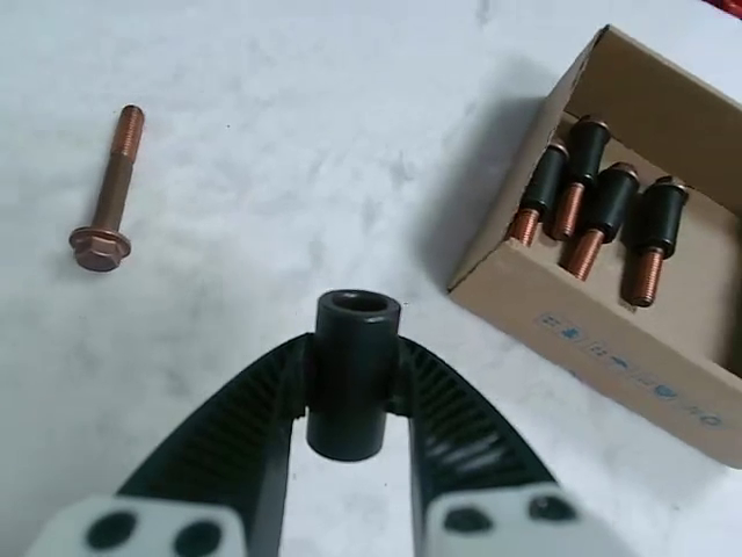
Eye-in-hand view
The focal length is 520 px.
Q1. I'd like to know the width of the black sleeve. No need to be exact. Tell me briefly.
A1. Roughly 0.02 m.

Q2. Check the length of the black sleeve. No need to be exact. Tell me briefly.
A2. Best guess, 0.04 m.

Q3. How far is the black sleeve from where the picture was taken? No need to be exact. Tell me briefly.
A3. 0.12 m, roughly.

